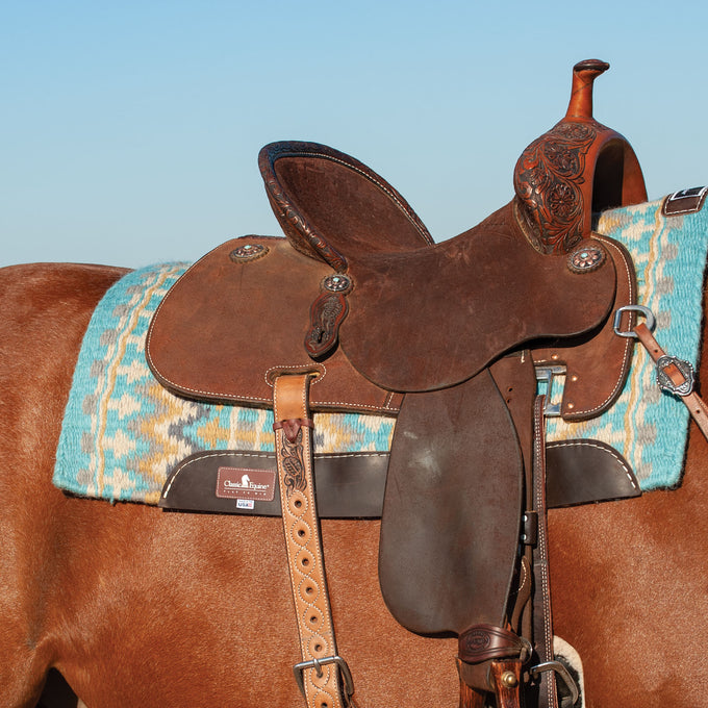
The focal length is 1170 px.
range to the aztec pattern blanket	1.50 m
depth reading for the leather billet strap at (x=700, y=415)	1.33 m
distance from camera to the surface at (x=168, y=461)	1.49 m
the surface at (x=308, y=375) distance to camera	1.46 m
